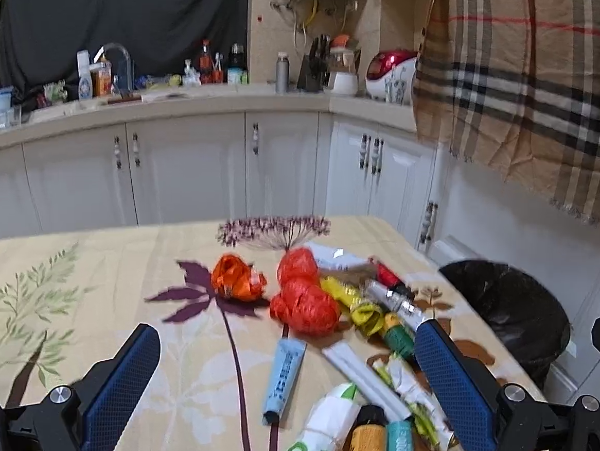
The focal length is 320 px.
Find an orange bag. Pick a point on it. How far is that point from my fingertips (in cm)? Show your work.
Where the fingertips would meet: at (285, 321), depth ≈ 13.1 cm
Orange bag: at (234, 280), depth ≈ 30.5 cm
Ahead = object depth - fingertip depth = 30.5 - 13.1 = 17.4 cm
Right of the fingertips ≈ -5.0 cm
Down from the fingertips ≈ 0.6 cm
Straight-line distance = √(ahead² + right² + down²) = √(17.4² + (-5.0)² + 0.6²) = 18.1 cm
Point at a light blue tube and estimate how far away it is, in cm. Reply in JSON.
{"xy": [288, 349], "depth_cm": 25.2}
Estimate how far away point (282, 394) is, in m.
0.20
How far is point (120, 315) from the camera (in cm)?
28.3
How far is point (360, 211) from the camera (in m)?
1.12
